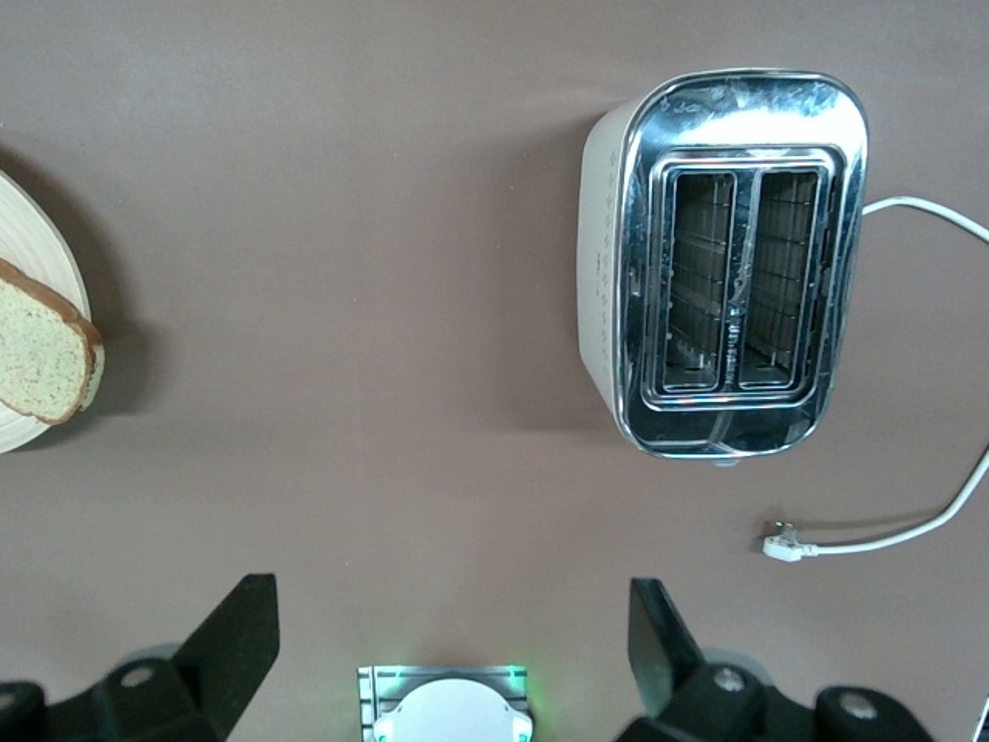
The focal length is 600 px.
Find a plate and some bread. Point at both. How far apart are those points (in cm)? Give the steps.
Plate: pixel (33, 246), depth ≈ 50.1 cm
Bread: pixel (50, 343), depth ≈ 50.0 cm
Gap in the image plane ≈ 8.4 cm
Depth gap = 50.1 - 50.0 = 0.1 cm
Straight-line distance = √(gap in the image plane² + depth gap²) = √(8.4² + 0.1²) = 8.4 cm
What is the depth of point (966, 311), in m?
0.577
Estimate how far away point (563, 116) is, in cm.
51.2
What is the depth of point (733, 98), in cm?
34.4
